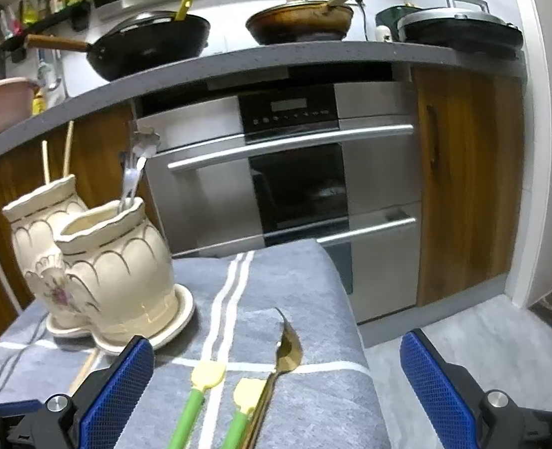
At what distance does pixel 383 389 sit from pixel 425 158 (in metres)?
0.586

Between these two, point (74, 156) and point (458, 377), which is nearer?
point (458, 377)

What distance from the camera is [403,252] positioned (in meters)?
0.732

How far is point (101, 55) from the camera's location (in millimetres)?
600

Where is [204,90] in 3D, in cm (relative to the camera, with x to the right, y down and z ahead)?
(-13.9, -26.5, 56.0)

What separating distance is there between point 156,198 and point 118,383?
21.59 inches

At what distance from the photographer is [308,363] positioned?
198 millimetres

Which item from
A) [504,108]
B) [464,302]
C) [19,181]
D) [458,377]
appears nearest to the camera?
[458,377]

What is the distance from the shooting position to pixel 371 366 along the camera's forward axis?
763 mm

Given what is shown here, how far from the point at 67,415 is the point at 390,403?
0.776m

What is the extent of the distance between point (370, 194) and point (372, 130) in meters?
0.153

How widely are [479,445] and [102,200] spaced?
65.5cm

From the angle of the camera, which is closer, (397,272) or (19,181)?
(19,181)

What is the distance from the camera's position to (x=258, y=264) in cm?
34.7

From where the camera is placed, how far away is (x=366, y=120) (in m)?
0.607

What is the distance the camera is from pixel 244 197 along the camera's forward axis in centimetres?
61.5

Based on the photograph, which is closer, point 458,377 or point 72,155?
point 458,377

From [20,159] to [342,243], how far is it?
732mm

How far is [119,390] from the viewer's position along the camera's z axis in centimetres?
7.5

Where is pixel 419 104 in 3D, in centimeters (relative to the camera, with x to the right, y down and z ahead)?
(32.1, -27.7, 61.1)

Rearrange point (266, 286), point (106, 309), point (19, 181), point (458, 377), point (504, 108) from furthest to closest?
point (504, 108) > point (19, 181) > point (266, 286) > point (106, 309) > point (458, 377)

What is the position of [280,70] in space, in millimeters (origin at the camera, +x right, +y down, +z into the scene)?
(8, -313, 575)

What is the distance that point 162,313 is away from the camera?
8.96 inches
